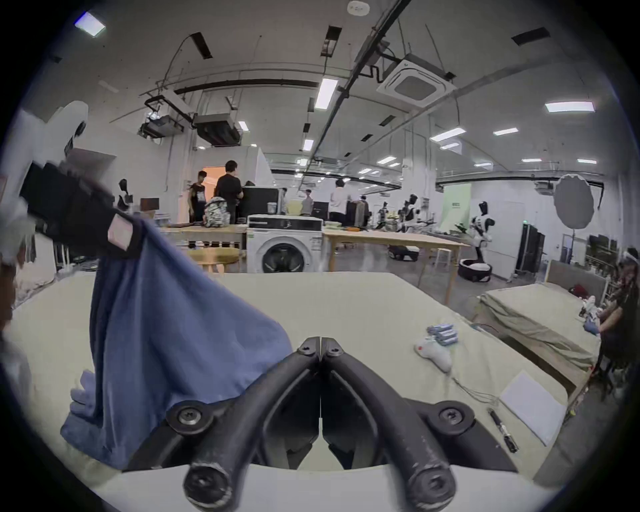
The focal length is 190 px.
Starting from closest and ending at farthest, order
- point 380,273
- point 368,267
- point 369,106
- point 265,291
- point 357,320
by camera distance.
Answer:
point 357,320
point 265,291
point 380,273
point 368,267
point 369,106

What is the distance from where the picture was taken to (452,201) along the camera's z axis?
4242 mm

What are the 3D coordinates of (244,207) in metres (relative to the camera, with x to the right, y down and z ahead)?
(-1.298, -0.845, 3.038)

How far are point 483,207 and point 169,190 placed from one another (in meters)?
8.270

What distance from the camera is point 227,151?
5.374 m

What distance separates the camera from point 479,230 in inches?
101.60

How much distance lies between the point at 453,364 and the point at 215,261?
5.928 feet

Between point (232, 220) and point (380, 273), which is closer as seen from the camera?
point (380, 273)

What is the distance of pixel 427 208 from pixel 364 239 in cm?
576.5

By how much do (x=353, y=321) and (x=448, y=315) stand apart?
40.1cm

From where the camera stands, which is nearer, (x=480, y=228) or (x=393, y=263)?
(x=480, y=228)

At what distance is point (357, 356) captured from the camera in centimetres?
42.5

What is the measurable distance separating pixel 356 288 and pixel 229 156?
6633mm

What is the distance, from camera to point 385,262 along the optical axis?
4.114 meters

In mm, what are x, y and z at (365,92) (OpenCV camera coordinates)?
(1492, -5384, 4588)

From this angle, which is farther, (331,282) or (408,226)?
(408,226)

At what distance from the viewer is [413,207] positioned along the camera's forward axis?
12.845 feet

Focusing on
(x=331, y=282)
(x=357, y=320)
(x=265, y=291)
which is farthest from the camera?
(x=331, y=282)

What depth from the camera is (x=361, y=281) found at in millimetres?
965

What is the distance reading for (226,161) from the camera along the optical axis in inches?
214.55

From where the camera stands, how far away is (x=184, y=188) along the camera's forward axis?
4935 millimetres

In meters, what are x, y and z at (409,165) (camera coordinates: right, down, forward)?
(3.306, -3.341, 5.979)

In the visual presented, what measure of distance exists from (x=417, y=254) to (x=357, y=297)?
153.05 inches
